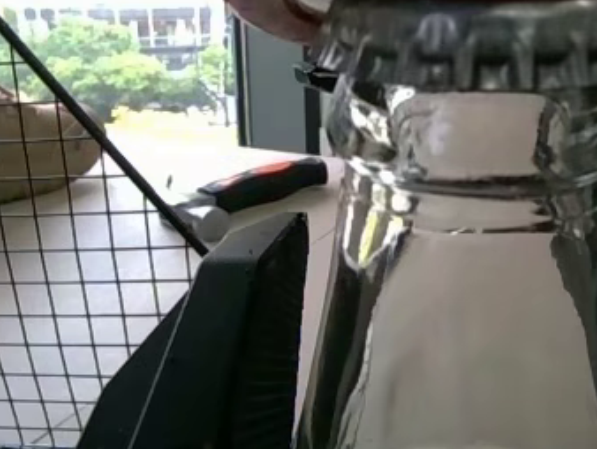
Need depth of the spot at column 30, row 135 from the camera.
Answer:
57.7 centimeters
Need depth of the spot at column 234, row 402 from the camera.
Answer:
6.6 centimeters
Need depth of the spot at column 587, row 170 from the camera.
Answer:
6.8 centimeters
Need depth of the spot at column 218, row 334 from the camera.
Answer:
7.2 centimeters
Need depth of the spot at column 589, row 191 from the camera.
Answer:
6.8 centimeters
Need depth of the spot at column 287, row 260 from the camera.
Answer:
8.7 centimeters
